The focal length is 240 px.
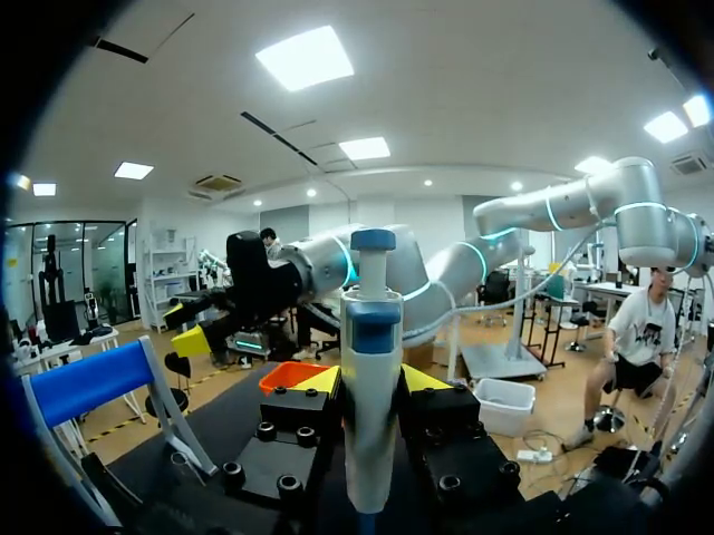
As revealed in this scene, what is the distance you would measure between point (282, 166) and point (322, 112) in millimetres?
1601

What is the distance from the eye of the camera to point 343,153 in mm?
3024

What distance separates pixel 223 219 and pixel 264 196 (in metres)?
1.47

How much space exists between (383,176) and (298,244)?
392.0cm

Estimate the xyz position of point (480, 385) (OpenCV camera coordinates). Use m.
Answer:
(0.775, 0.737, 1.383)

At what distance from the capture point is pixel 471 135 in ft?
7.73

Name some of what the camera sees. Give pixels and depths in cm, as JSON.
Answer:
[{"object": "upright pipette", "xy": [370, 319], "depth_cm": 8.3}]

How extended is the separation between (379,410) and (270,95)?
2367 millimetres

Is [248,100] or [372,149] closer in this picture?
[248,100]

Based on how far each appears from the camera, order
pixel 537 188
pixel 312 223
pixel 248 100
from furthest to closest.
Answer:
pixel 312 223, pixel 537 188, pixel 248 100

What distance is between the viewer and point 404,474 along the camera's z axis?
0.32m

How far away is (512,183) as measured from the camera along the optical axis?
3644mm

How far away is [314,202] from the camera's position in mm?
5495

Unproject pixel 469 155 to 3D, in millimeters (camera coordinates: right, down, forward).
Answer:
(1510, -1834, 2959)

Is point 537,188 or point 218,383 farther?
point 537,188

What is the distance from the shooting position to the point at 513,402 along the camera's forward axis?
124.4 centimetres

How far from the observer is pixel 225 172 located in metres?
3.00

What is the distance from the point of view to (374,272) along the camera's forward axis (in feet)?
0.29
